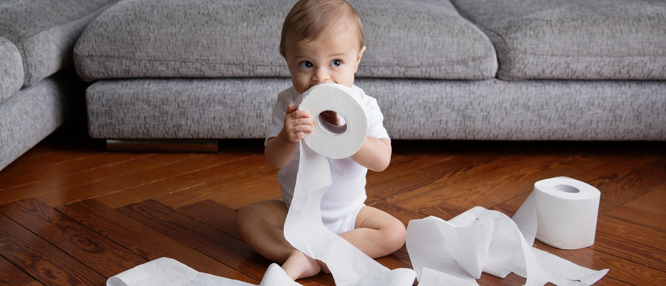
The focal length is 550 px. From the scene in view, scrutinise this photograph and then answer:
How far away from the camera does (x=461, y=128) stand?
67.6 inches

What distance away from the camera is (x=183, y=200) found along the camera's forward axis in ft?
4.60

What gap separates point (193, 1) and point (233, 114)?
376mm

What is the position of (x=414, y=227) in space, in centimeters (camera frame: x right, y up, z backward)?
(16, -17, -110)

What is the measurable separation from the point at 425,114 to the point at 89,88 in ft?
3.37

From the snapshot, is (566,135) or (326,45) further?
(566,135)

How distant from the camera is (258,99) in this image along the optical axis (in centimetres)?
167

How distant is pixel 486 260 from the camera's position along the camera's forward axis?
1.06 m

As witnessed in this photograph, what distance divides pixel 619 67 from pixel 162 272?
1410 mm

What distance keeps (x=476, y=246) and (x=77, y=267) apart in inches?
29.3

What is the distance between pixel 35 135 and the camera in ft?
5.19

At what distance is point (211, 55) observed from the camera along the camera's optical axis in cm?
164

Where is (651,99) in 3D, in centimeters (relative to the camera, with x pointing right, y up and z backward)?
(98, 13, -170)

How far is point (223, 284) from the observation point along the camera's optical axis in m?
0.96

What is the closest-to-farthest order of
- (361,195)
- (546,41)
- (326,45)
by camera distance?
(326,45) → (361,195) → (546,41)

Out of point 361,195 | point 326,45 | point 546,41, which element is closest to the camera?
point 326,45

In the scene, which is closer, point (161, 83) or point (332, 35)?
point (332, 35)

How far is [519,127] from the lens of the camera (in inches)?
67.7

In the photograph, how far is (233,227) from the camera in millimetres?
1237

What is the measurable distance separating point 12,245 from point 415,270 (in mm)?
805

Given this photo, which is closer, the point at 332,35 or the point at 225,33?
the point at 332,35

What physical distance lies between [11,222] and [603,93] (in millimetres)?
1641

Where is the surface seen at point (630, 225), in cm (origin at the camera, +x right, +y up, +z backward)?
(68, -19, -126)
